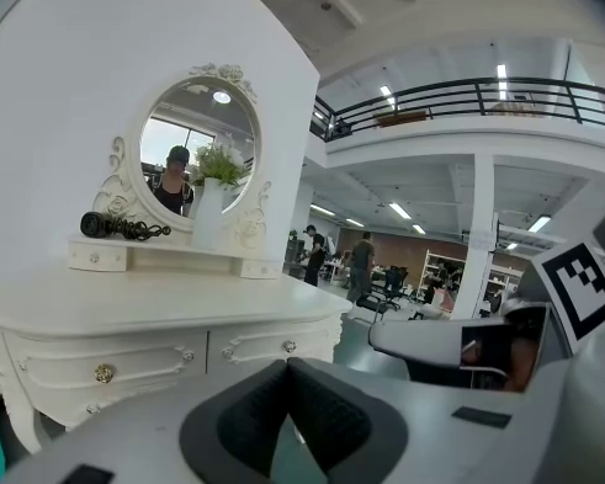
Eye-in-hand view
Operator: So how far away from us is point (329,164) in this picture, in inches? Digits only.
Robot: 131.2
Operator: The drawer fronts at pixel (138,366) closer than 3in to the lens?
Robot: nope
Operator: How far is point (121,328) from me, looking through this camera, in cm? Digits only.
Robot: 18.7
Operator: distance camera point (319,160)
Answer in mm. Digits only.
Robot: 3266
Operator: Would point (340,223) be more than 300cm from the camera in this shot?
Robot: yep
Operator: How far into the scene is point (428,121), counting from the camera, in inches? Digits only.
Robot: 81.0
